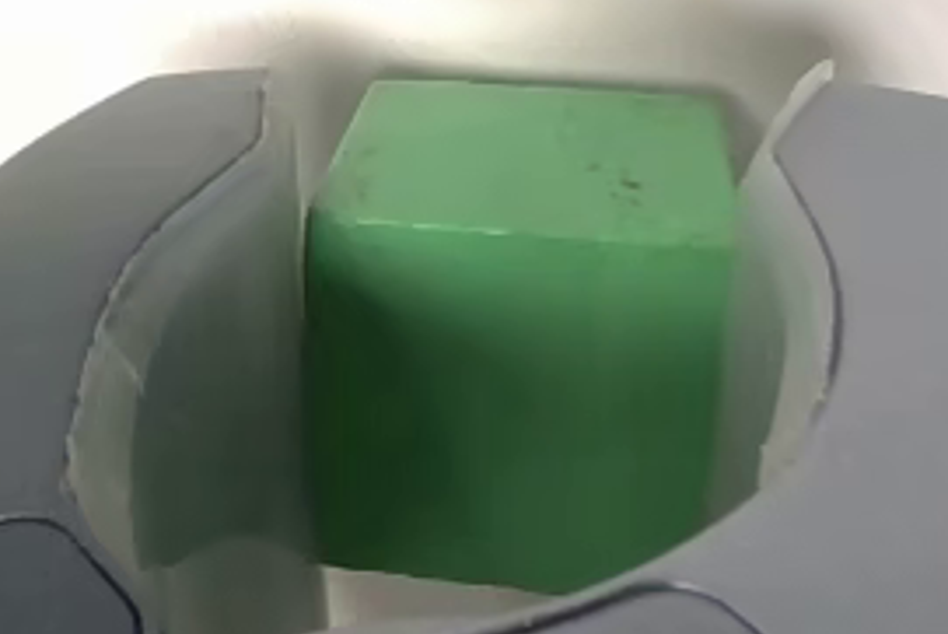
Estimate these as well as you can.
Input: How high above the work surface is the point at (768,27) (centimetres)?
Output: Its height is 0.0 centimetres.
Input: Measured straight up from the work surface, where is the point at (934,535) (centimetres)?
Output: It's 10.7 centimetres up.
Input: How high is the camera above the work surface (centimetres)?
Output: The camera is at 16.7 centimetres.
